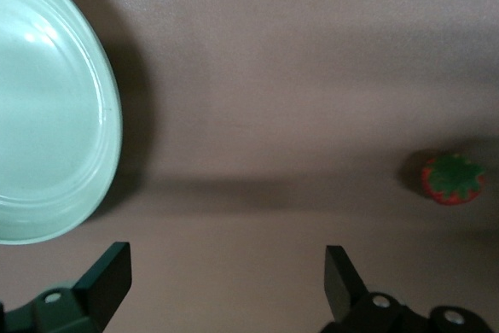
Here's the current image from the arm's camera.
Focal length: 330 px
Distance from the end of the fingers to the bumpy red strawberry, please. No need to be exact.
6 in
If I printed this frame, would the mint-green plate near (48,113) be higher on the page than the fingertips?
yes
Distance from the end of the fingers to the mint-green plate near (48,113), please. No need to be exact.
6 in
